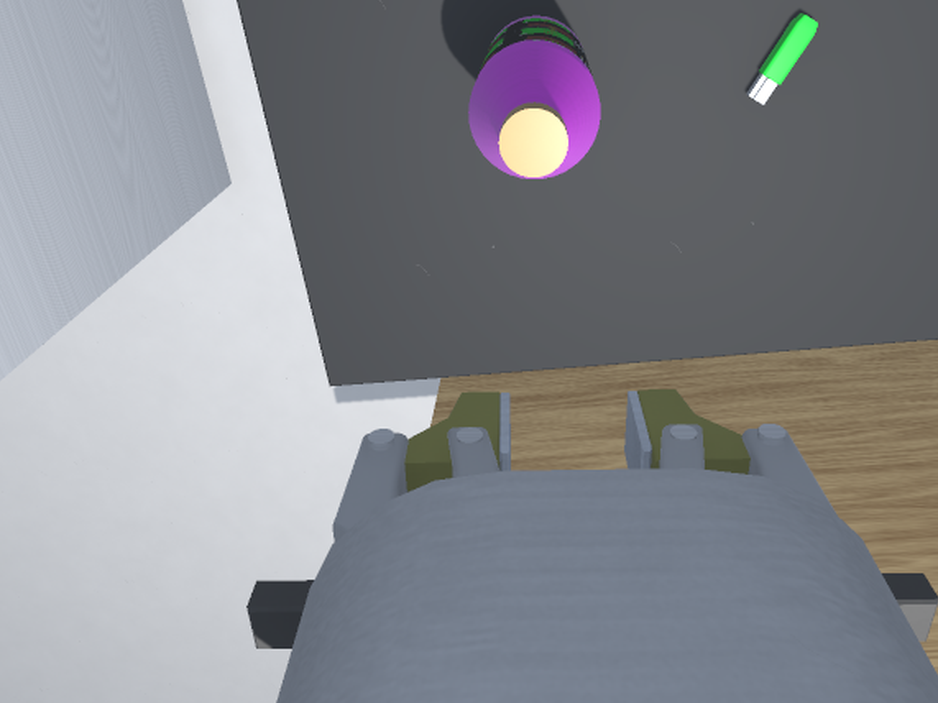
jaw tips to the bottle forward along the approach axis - 10 in.
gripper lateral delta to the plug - Right by 6 in.
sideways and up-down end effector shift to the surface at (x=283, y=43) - Left by 6 in, up by 0 in.
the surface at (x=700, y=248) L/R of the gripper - Right.
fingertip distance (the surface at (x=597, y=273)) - 17 in.
